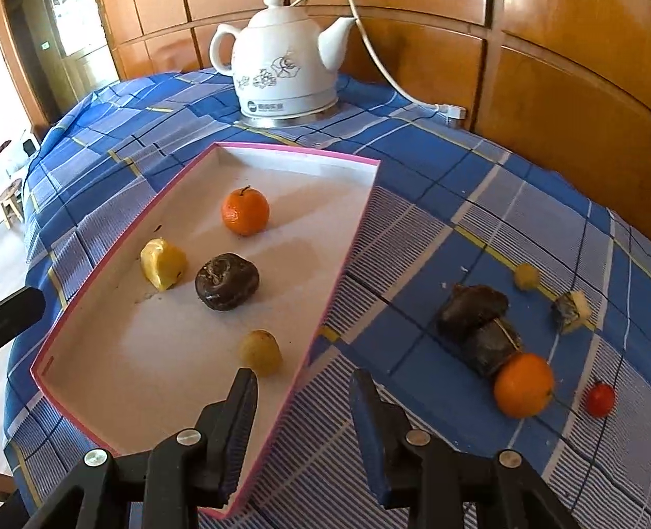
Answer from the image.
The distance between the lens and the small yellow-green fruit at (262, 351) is 17.4 cm.
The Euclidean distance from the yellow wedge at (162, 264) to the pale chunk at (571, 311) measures 31.5 cm.
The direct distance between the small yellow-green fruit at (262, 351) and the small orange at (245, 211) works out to 12.0 cm.
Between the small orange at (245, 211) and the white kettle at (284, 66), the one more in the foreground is the small orange.
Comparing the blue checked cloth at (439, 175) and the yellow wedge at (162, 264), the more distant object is the blue checked cloth.
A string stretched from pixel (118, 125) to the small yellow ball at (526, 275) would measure 75.6 cm.
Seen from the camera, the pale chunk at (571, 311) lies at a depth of 18.9 cm.
